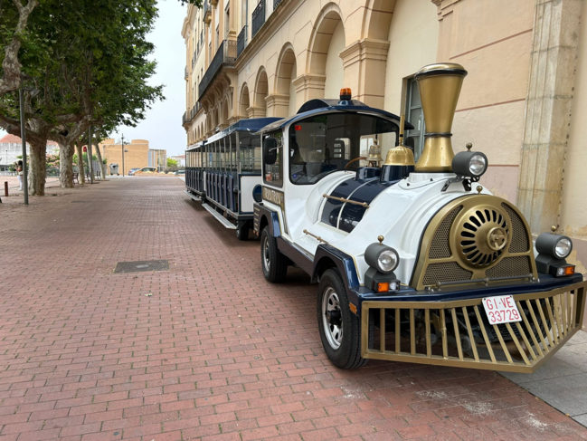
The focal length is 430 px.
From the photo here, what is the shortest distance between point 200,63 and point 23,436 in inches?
1512

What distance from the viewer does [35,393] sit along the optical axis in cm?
326

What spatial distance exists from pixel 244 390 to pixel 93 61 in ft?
56.8

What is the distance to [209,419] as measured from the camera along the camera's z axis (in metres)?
2.95

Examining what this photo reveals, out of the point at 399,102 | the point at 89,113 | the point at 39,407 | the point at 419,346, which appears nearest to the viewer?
the point at 39,407

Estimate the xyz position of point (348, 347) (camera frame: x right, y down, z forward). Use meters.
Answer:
(0.43, 0.99, 3.34)

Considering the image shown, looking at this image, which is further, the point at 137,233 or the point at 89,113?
the point at 89,113

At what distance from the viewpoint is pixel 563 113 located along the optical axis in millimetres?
4914

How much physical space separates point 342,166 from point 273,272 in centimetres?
179

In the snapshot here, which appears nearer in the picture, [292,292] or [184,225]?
[292,292]

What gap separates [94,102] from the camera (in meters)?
20.2

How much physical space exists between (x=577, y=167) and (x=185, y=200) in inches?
706

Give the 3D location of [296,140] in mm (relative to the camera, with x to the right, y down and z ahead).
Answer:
(34, -997, 5363)

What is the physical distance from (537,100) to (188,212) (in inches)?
488

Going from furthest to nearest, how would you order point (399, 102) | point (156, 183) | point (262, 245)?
point (156, 183)
point (399, 102)
point (262, 245)

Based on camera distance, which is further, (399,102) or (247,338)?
(399,102)

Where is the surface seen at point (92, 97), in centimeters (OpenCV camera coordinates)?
(-865, -530, 1845)

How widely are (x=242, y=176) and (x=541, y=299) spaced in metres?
6.67

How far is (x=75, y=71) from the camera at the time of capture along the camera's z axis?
17422 millimetres

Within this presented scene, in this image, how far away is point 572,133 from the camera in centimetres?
493

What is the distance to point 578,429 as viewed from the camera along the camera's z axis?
2.88 meters

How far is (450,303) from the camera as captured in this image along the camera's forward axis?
9.70 ft

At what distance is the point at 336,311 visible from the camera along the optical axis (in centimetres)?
370
